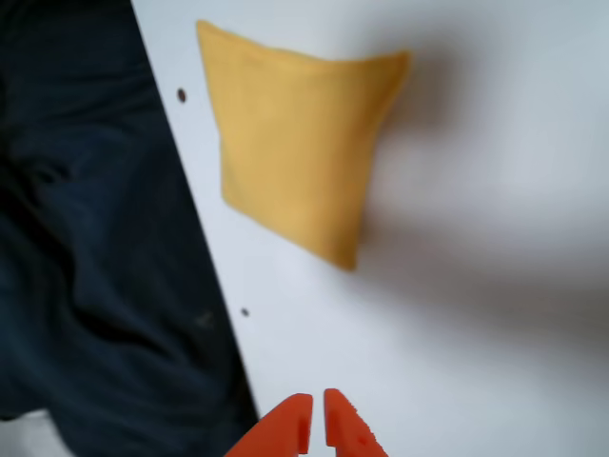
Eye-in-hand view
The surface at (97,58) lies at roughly 0.304 metres from the camera.
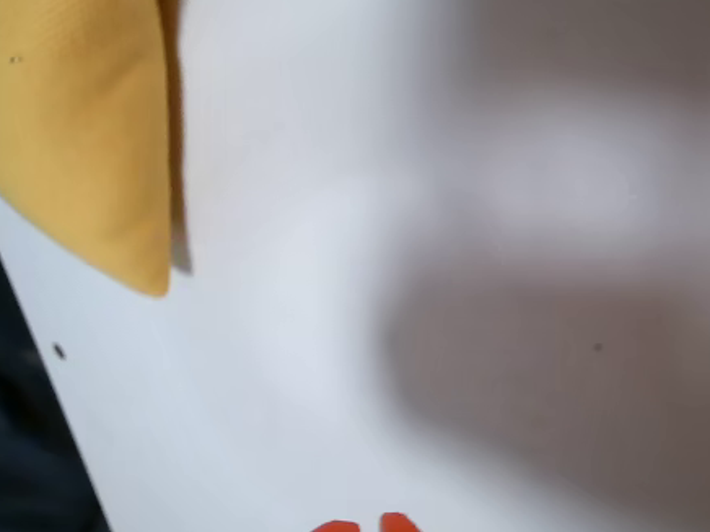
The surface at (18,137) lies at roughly 0.119 metres from the camera.
